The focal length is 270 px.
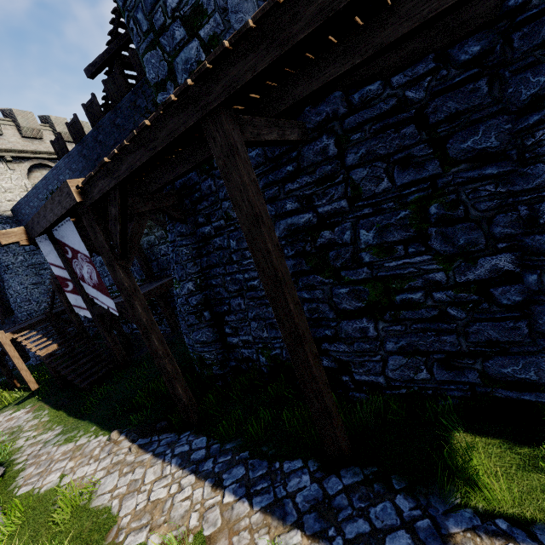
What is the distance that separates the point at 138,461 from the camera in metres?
5.99

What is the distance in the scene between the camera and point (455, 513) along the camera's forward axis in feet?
10.8

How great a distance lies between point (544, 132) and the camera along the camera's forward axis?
3.43 m

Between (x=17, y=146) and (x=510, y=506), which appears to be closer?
(x=510, y=506)

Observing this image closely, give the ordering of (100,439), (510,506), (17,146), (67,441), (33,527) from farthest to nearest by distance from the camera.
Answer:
(17,146), (67,441), (100,439), (33,527), (510,506)

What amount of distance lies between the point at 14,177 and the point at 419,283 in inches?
1012

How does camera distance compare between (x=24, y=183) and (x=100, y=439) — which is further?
(x=24, y=183)

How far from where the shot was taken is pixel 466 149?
390cm

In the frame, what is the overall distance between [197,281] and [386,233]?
5014mm

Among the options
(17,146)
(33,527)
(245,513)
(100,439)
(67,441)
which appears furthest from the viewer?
(17,146)

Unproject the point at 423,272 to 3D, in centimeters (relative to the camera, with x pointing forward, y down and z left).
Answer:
(455, 1, -252)

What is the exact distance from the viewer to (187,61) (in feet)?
20.6

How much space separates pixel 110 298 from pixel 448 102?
8.32 metres

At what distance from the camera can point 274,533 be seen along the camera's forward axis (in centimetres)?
383

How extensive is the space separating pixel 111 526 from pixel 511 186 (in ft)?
27.5

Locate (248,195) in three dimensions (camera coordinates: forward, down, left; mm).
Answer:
(3365, -952, 300)

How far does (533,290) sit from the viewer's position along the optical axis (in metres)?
3.81

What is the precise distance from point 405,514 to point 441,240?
12.6 ft

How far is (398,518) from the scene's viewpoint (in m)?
3.50

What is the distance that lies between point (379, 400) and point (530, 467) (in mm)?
2200

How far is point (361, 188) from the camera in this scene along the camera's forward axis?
479cm

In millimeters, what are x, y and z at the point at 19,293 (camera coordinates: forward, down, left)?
(17375, 1330, 16153)

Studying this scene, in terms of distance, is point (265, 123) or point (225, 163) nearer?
point (225, 163)
